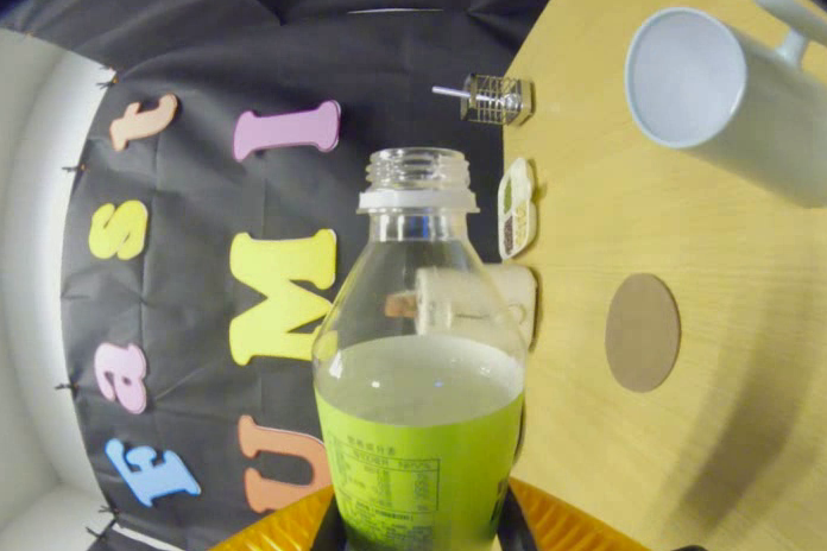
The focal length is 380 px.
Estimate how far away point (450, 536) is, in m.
0.096
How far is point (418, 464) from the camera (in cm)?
8.6
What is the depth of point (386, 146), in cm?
73.4
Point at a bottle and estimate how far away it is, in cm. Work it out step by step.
Position in the image: (421, 348)
Edge pixels: (314, 382), (523, 382)
Apparent size = 523 − 314 = 209 px
Physical size ≈ 5.2 cm
Distance = focal length × physical size / apparent size = 380 × 5.2 / 209 = 9.5 cm
